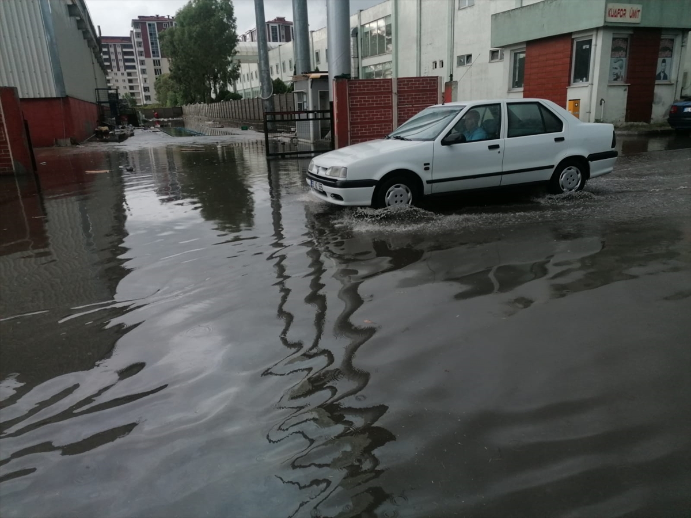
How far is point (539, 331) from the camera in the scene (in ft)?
13.4

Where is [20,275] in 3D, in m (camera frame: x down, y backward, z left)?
(0.19, -5.97, 3.55)

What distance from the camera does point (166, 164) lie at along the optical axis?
16297 millimetres

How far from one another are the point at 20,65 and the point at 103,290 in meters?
20.2

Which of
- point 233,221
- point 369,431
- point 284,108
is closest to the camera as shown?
point 369,431

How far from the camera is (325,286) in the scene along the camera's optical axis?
17.1 feet

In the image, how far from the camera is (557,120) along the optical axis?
27.4ft

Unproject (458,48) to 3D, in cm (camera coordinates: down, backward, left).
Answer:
(-1294, -3350, -690)

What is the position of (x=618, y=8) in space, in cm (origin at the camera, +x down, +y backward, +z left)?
(-907, -1981, -989)

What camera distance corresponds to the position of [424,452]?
2805 millimetres

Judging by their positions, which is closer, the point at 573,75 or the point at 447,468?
the point at 447,468

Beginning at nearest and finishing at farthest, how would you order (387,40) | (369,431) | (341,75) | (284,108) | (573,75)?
(369,431), (341,75), (573,75), (284,108), (387,40)

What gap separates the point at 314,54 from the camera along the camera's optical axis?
195 ft

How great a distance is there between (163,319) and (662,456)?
3.71 meters

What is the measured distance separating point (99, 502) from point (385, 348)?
203 cm

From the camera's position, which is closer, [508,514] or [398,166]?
[508,514]

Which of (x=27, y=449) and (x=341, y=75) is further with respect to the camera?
(x=341, y=75)

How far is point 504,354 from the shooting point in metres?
3.75

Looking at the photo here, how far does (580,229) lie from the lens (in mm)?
6832

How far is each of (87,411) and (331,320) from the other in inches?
73.6

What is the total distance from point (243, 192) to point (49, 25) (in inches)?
647

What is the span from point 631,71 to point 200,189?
1818cm

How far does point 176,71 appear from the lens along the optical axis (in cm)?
6109
